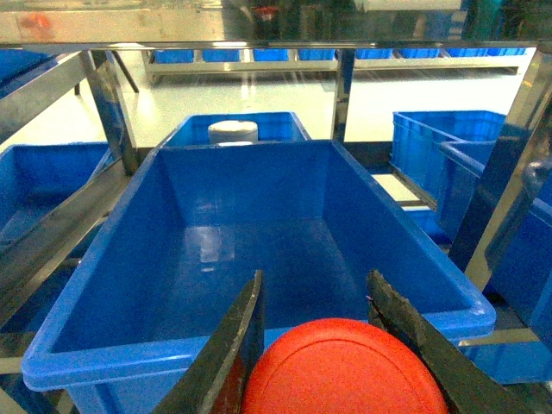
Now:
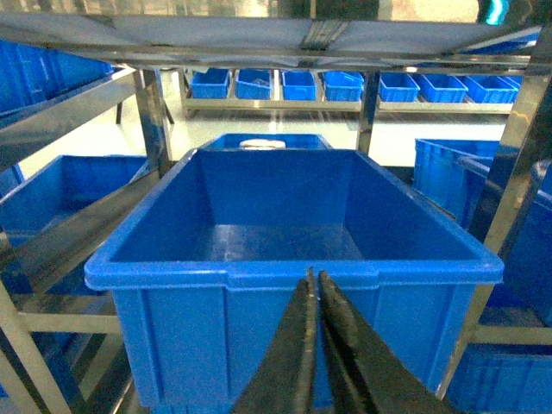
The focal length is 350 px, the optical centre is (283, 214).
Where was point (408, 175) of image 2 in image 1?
[386, 150]
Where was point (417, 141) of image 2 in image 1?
[395, 114]
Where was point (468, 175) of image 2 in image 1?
[449, 164]
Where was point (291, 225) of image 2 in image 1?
[268, 222]
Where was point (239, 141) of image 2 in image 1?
[207, 124]
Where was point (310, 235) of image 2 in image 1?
[287, 233]
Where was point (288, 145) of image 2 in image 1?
[260, 126]
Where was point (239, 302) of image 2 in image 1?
hidden
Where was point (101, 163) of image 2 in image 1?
[58, 152]
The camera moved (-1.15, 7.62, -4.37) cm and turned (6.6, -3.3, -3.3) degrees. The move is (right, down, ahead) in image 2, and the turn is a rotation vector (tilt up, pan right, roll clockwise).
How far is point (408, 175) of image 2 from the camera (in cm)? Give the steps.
In image 1: (386, 150)
Lens distortion: small
With the camera's turn undone = (386, 150) rotated by (-6.6, 3.3, 3.3) degrees = (409, 197)
Shift in y = 197 - 175 = 22 px
Pixels from centre = 197 - 214 = -17 px
Depth = (focal length × move down - pixels from centre × move ahead) / shift = (350 × 7.62 - (-17) × (-4.37)) / 22 = (2667 - 74.29) / 22 = 2592.71 / 22 = 117.9 cm
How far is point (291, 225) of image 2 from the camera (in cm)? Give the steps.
In image 1: (268, 222)
Lens distortion: small
With the camera's turn undone = (268, 222) rotated by (-6.6, 3.3, 3.3) degrees = (287, 262)
Shift in y = 262 - 225 = 37 px
Pixels from centre = 262 - 214 = 48 px
Depth = (focal length × move down - pixels from centre × move ahead) / shift = (350 × 7.62 - 48 × (-4.37)) / 37 = (2667 - (-209.76)) / 37 = 2876.76 / 37 = 77.8 cm
